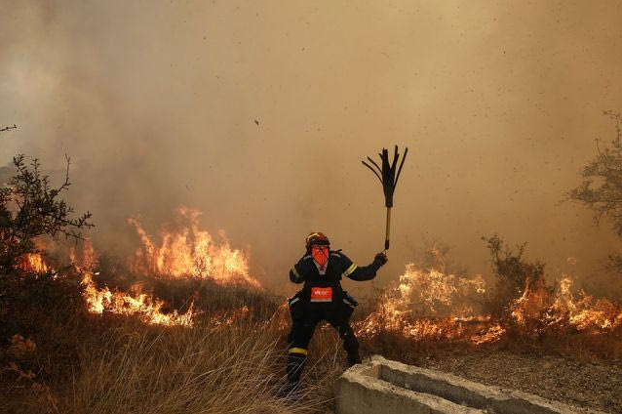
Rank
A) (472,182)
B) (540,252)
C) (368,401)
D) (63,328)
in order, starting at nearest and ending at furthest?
(368,401), (63,328), (540,252), (472,182)

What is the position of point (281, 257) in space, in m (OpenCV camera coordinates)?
(-1.83, 3.10, 24.09)

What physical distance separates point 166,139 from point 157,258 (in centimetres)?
1901

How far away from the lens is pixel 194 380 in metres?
3.69

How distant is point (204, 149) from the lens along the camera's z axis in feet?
109

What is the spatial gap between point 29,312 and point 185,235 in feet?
50.8

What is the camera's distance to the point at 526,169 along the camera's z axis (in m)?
26.4

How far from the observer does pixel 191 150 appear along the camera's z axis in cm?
3260

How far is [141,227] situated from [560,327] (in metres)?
19.8

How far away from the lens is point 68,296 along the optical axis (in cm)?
549

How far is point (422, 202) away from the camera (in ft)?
93.4

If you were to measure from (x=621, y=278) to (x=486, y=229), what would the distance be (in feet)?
30.7

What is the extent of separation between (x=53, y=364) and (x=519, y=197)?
2643cm

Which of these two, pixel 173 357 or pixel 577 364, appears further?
pixel 577 364

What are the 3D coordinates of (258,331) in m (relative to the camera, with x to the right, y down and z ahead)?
(-0.65, 1.56, 4.92)

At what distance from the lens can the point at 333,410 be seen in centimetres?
403

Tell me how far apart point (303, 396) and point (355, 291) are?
1387 cm

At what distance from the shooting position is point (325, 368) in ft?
16.0

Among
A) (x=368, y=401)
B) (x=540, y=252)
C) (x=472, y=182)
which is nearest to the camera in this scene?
(x=368, y=401)

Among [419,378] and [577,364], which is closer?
[419,378]

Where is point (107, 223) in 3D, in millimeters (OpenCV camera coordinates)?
(-11241, 892, 21642)

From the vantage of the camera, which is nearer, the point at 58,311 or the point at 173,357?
the point at 173,357

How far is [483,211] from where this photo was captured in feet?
82.7
